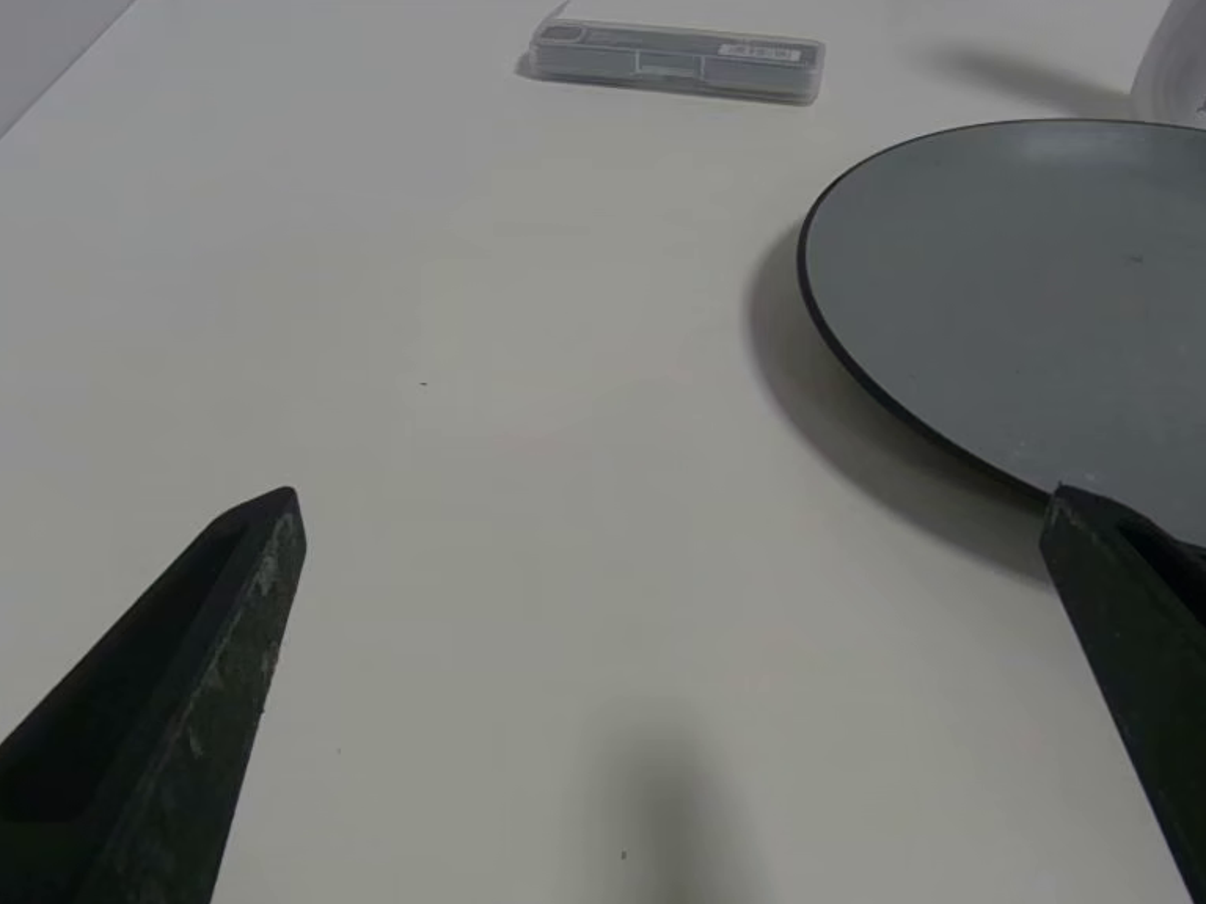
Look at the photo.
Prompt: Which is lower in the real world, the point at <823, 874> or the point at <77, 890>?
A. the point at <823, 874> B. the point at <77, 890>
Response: A.

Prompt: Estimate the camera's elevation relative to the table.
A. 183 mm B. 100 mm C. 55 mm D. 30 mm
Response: A.

